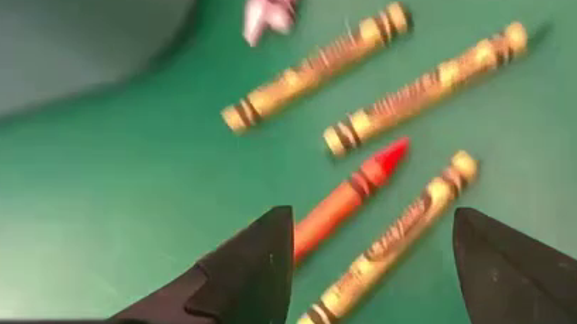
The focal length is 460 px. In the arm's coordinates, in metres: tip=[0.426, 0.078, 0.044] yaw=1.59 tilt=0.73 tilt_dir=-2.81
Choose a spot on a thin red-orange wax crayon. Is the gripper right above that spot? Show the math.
Thin red-orange wax crayon: pixel (355, 190)
Going straight down, the gripper lands at: (399, 247)
Error right in the picture ≈ -0.014 m
Error up in the picture ≈ 0.019 m
Picture right, in the arm's axes = (cos(yaw), sin(yaw)) = (cos(1.59), sin(1.59)) = (-0.019, 1.000)
Picture up, in the arm's axes = (-sin(yaw), cos(yaw)) = (-1.000, -0.019)
Move = error right × picture right + error up × picture up = -0.014 × (-0.019, 1.000) + 0.019 × (-1.000, -0.019) = (-0.019, -0.014) m
New position = tip + move = (0.426, 0.078) + (-0.019, -0.014) = (0.407, 0.064) m
Distance to move = √((-0.019)² + (-0.014)²) = 0.024 m
Lined up (within 0.02 m)? 0.024 ≥ 0.02, so no
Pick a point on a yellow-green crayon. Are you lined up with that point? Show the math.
Yellow-green crayon: pixel (388, 24)
Going straight down, the gripper lands at: (399, 247)
Error right in the picture ≈ 0.001 m
Error up in the picture ≈ 0.080 m
Picture right, in the arm's axes = (cos(yaw), sin(yaw)) = (cos(1.59), sin(1.59)) = (-0.019, 1.000)
Picture up, in the arm's axes = (-sin(yaw), cos(yaw)) = (-1.000, -0.019)
Move = error right × picture right + error up × picture up = 0.001 × (-0.019, 1.000) + 0.080 × (-1.000, -0.019) = (-0.080, -0.001) m
New position = tip + move = (0.426, 0.078) + (-0.080, -0.001) = (0.346, 0.077) m
Distance to move = √((-0.080)² + (-0.001)²) = 0.080 m
Lined up (within 0.02 m)? 0.080 ≥ 0.02, so no
